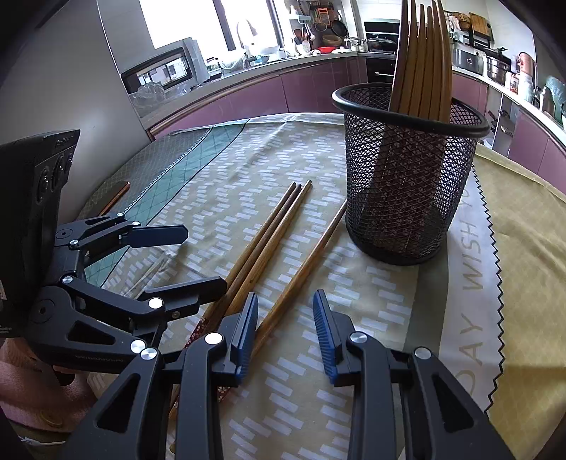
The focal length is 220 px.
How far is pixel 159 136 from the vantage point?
0.542 metres

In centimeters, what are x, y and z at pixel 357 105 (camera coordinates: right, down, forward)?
(3.1, -6.0, 7.5)

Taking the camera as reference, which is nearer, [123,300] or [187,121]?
[123,300]

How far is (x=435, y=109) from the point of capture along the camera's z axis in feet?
0.293

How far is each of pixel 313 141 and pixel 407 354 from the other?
0.261 meters

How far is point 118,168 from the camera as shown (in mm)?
397

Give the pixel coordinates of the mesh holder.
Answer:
(406, 176)

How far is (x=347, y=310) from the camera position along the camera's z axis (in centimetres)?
12.1

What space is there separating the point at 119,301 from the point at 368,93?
0.627ft

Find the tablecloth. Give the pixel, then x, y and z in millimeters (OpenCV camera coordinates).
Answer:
(470, 268), at (133, 17, 112)

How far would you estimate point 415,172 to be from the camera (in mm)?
82

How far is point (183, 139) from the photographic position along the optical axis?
39.0 cm

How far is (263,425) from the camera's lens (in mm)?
87

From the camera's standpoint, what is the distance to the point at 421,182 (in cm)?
8.4

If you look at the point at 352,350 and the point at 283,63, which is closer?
the point at 352,350

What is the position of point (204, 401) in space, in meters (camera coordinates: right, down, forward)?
(-0.023, 0.046, 0.049)

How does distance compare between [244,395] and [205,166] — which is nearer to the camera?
[244,395]

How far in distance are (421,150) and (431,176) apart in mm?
15

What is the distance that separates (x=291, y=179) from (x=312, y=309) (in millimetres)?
136
